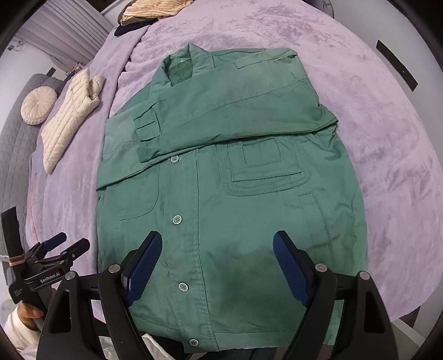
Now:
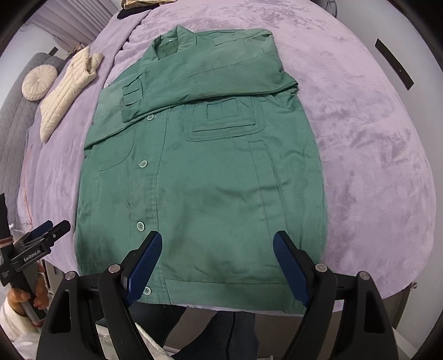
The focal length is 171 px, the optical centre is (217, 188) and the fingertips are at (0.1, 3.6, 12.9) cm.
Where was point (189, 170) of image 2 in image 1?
[235, 231]
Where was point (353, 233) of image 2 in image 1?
[386, 271]
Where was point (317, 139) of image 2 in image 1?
[361, 185]
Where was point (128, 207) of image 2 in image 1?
[165, 267]
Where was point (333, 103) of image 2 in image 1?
[370, 141]
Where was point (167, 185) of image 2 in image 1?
[212, 247]
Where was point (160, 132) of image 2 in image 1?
[191, 180]
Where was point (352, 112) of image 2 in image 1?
[387, 150]
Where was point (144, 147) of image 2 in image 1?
[173, 197]
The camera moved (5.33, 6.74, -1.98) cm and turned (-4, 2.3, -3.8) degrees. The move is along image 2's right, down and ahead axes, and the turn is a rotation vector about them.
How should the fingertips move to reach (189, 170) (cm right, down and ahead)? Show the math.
In image 1: (235, 231)
Lens distortion: small
With the camera's turn undone = (235, 231) rotated by (4, -2.3, 3.8) degrees = (225, 219)
Parallax in y = 219 - 170 = 49 px
Pixels from centre = 219 - 188 = 31 px
Depth = (focal length * move down - pixels from centre * move ahead) / parallax = (171 * 6.74 - 31 * (-1.98)) / 49 = (1152.54 - (-61.38)) / 49 = 1213.92 / 49 = 24.8 cm
Right of the camera = (x - centre x) * depth / focal length = (189 - 217) * 24.8 / 171 = -4.1 cm
Down from the camera = (y - centre y) * depth / focal length = (170 - 188) * 24.8 / 171 = -2.6 cm
Offset = (right, down, depth) - fingertips = (-4.1, -2.6, 24.8) - (0.1, 3.6, 12.9) = (-4.2, -6.2, 11.9) cm
If I closed now, would that point be between the fingertips? no
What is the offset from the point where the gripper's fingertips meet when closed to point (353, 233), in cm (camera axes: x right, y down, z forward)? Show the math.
In image 1: (386, 271)
Lens distortion: too large to triangulate
Estimated depth: about 16.6 cm
Right of the camera: about 17.9 cm
Down from the camera: about 5.9 cm
Offset = (right, down, depth) - fingertips = (17.9, 5.9, 16.6) - (0.1, 3.6, 12.9) = (17.8, 2.3, 3.7) cm
If I closed now, would that point be between the fingertips? no
